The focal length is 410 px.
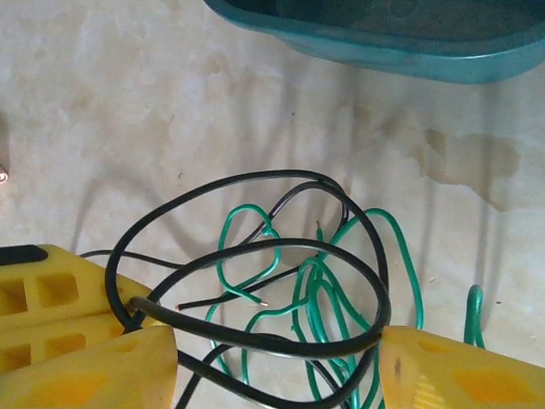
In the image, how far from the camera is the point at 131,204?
262mm

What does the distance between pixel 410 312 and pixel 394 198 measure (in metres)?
0.05

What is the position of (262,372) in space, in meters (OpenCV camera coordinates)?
(-0.005, 0.086, 0.214)

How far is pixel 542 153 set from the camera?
16.1 centimetres

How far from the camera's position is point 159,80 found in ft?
0.84

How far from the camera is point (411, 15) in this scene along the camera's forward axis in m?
0.18

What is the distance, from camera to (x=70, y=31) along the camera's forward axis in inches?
11.85

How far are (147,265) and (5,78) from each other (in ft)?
0.72

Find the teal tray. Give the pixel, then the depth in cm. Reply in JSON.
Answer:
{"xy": [390, 36], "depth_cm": 12.5}

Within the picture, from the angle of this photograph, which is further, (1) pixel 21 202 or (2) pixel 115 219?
(1) pixel 21 202

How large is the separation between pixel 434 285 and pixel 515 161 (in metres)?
0.06

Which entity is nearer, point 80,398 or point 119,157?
point 80,398

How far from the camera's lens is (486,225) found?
16.9 cm

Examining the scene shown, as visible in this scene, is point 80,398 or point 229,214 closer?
point 80,398

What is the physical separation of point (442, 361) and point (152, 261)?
0.20 metres

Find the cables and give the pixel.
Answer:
(295, 303)

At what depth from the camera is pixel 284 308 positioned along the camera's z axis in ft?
0.68

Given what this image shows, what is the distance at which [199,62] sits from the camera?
9.58 inches

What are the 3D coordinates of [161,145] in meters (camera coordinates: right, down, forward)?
(-0.069, -0.037, 0.253)
